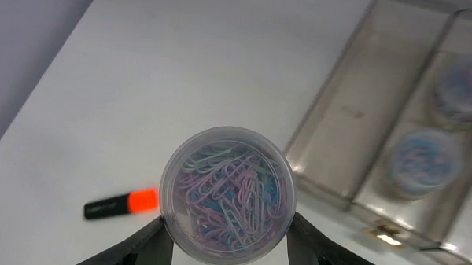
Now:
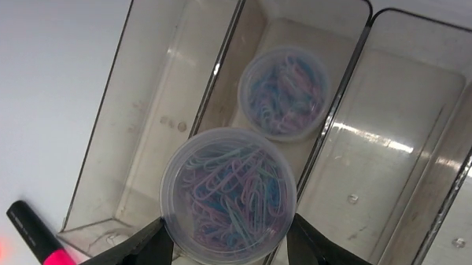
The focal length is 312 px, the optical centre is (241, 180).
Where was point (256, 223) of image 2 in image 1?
moved
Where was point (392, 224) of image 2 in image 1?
out of view
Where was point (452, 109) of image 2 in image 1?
out of view
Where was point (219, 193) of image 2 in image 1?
moved
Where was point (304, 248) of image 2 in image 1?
on the gripper
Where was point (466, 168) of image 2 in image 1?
out of view
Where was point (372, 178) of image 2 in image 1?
out of view
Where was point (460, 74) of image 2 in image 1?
out of view
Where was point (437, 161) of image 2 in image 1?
out of view
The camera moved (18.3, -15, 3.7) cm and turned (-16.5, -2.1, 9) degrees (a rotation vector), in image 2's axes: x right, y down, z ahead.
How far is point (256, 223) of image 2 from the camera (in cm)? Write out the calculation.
Match in image 1: it moved, so can't triangulate
Estimated depth ≈ 14.3 cm
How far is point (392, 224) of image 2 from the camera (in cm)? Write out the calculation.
Match in image 1: out of view, so can't triangulate
Estimated depth ≈ 23.1 cm
